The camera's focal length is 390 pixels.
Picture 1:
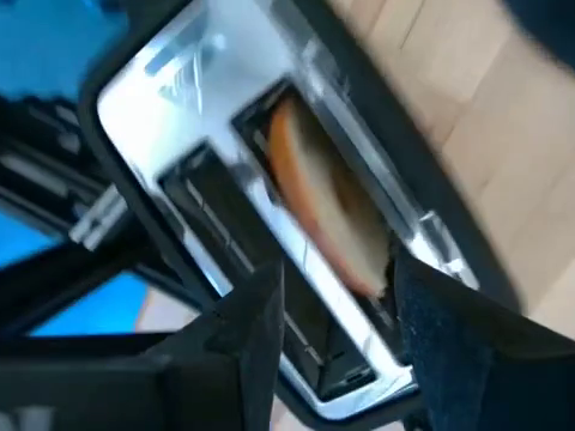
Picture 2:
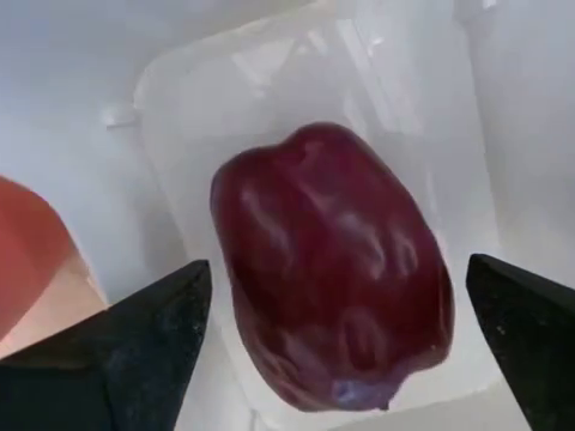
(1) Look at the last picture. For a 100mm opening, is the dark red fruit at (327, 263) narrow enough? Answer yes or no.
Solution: Yes
